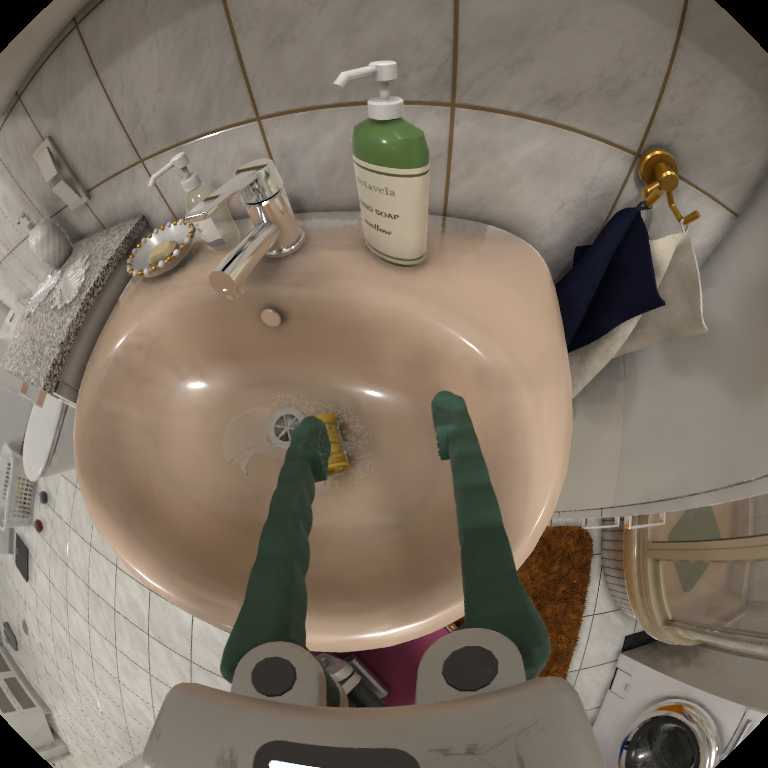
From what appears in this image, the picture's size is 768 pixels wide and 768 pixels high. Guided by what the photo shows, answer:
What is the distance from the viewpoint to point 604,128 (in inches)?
6.43

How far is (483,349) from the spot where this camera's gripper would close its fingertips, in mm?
131

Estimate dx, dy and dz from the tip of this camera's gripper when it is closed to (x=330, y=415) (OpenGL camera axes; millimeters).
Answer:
(-58, -12, -168)

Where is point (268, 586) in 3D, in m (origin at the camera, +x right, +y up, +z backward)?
(-0.029, -0.050, -0.061)

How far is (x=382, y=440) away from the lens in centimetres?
34.2

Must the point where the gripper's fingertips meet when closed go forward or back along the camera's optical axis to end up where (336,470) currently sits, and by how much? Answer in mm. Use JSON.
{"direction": "forward", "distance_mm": 159}

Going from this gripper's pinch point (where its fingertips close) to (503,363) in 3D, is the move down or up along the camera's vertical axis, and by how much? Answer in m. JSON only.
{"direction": "up", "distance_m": 0.041}

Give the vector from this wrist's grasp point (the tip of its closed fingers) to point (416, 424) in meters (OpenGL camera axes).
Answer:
(0.038, -0.021, -0.157)

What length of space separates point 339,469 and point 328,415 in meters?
0.062

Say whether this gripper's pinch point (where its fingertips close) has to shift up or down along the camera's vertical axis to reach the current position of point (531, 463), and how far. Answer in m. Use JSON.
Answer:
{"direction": "down", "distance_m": 0.037}

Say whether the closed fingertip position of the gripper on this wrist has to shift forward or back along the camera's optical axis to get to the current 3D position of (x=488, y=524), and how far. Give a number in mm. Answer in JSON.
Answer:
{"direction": "back", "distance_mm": 100}

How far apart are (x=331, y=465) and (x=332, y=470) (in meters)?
0.026

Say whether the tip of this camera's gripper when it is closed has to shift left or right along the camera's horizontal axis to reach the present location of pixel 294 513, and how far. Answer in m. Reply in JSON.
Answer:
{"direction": "left", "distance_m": 0.028}

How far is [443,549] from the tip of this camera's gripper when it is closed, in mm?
140

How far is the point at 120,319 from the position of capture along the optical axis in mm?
303

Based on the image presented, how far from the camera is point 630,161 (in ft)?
0.595

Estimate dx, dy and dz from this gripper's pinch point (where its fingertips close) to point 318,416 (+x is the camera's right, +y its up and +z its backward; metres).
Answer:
(-0.071, -0.013, -0.162)

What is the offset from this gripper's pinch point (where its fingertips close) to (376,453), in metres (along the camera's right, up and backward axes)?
(-0.006, -0.055, -0.167)

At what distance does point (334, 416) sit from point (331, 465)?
0.201ft

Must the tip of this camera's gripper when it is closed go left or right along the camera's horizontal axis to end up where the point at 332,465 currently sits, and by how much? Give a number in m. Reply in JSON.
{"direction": "left", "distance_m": 0.051}
